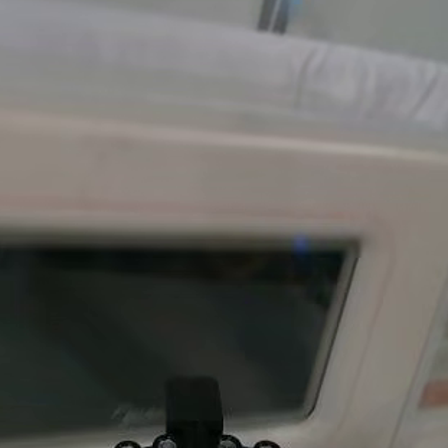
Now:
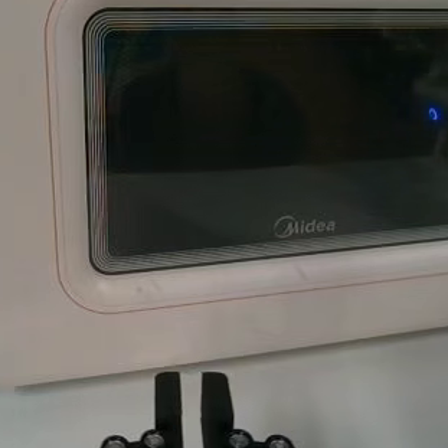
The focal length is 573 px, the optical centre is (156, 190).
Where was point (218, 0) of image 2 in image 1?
[67, 227]
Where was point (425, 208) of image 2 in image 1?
[258, 397]
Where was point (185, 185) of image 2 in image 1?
[25, 379]
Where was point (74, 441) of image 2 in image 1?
out of view
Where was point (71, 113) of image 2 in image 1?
out of view
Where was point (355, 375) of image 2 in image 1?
out of view
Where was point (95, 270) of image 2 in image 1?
out of view
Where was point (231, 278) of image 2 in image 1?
out of view
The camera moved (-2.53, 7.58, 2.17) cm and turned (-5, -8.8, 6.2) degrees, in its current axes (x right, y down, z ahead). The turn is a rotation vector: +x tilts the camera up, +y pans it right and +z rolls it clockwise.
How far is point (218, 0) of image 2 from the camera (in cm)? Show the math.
In image 1: (67, 227)
Lens distortion: small
With the camera's turn undone = (67, 227) rotated by (5, 8.8, -6.2) degrees = (157, 181)
Disparity in y = 181 - 0 = 181 px
Pixels from centre = 181 - 190 = -9 px
Depth = (focal length * move down - pixels from centre * move ahead) / disparity = (573 * 7.58 - (-9) * 2.17) / 181 = (4343.34 - (-19.53)) / 181 = 4362.87 / 181 = 24.1 cm
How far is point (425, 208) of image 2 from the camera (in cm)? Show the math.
In image 1: (258, 397)
Lens distortion: small
With the camera's turn undone = (258, 397) rotated by (5, 8.8, -6.2) degrees = (368, 333)
Disparity in y = 333 - 208 = 125 px
Pixels from centre = 333 - 190 = 143 px
Depth = (focal length * move down - pixels from centre * move ahead) / disparity = (573 * 7.58 - 143 * 2.17) / 125 = (4343.34 - 310.31) / 125 = 4033.03 / 125 = 32.3 cm
